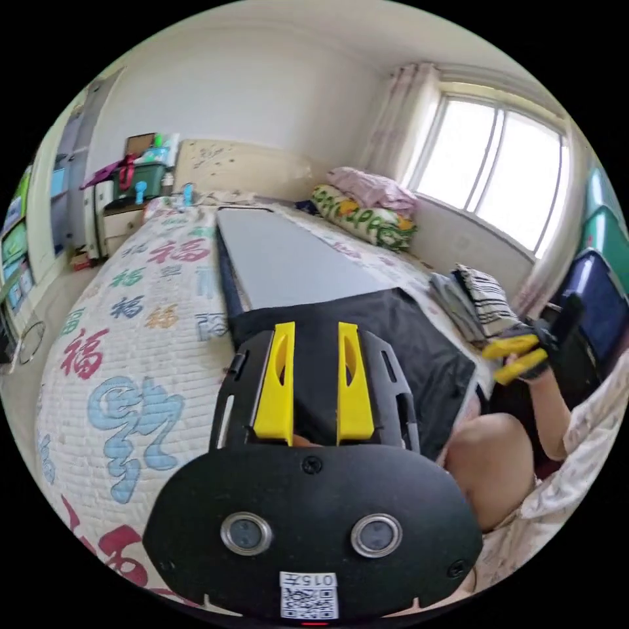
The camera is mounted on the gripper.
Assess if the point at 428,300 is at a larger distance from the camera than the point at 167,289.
Yes
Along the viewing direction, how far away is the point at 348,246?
116.3 cm
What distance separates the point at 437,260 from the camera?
154.8 cm
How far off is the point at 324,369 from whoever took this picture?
32.5 cm
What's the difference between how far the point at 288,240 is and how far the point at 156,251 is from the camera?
32.5 cm
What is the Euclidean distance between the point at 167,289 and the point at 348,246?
106.9 cm
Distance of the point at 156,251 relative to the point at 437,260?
212.2 cm
